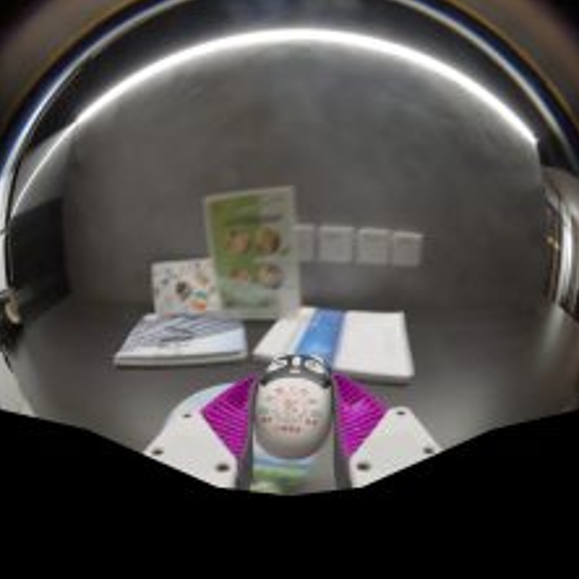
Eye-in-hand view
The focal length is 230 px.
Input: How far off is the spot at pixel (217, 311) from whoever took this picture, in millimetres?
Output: About 611 millimetres.
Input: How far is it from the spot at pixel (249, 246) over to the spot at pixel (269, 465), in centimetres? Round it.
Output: About 45 centimetres.
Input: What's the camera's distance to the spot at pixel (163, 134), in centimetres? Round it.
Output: About 50 centimetres.
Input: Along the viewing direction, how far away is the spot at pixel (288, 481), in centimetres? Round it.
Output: About 19 centimetres.
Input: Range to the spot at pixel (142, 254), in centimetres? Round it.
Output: About 62 centimetres.
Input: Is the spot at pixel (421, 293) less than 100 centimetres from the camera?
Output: Yes.
